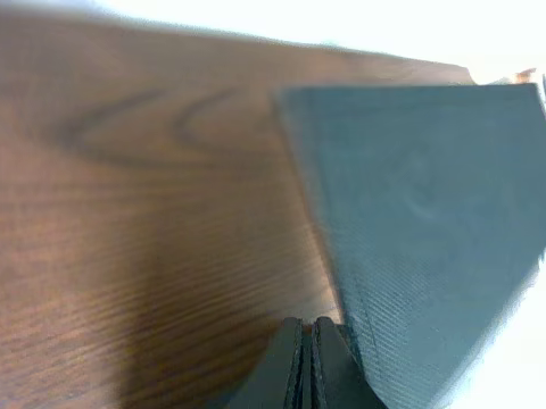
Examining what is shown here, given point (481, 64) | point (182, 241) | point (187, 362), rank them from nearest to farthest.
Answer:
point (187, 362), point (182, 241), point (481, 64)

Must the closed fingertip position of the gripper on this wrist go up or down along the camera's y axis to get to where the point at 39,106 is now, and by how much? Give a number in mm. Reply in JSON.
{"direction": "up", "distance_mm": 105}

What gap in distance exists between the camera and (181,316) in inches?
11.90

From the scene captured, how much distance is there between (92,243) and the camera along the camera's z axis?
0.911 feet

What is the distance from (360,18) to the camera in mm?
541

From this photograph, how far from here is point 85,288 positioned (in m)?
0.27

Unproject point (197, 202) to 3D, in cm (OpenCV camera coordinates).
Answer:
(-6.6, -0.1, 33.5)

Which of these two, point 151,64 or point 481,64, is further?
point 481,64

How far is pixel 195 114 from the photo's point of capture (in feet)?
1.17

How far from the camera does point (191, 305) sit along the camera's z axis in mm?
310

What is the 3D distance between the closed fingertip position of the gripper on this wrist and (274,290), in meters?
0.27

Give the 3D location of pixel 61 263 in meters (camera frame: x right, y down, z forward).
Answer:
(-0.143, 0.040, 0.264)

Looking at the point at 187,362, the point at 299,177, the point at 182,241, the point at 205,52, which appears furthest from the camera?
the point at 299,177

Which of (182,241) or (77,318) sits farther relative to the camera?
(182,241)

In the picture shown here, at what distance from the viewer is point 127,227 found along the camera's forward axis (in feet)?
0.97

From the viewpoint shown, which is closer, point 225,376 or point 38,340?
point 38,340

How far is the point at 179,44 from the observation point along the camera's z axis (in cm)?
36.4

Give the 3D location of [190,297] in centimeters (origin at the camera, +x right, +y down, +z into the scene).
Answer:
(-6.7, 7.6, 31.0)

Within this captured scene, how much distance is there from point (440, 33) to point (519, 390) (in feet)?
2.23

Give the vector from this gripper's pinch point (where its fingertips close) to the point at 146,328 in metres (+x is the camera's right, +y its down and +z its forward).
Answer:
(-0.102, 0.059, 0.190)

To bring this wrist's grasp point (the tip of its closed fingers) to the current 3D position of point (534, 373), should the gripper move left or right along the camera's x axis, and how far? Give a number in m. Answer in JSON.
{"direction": "right", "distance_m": 0.504}

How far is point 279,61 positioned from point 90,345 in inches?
13.79

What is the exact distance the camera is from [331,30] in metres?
0.52

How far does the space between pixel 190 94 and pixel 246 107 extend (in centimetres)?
6.3

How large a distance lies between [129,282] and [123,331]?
0.114 feet

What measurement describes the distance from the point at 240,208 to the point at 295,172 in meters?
0.09
